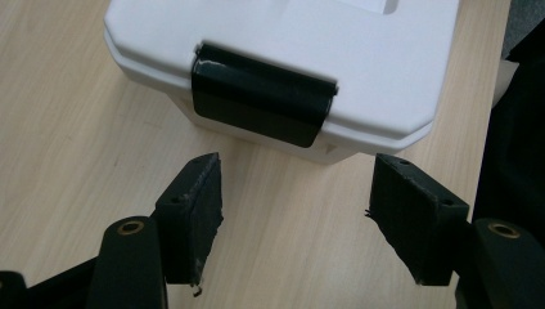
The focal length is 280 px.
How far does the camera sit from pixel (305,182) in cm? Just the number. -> 27.1
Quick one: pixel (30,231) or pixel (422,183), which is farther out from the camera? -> pixel (30,231)
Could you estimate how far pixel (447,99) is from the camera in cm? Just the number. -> 29.5
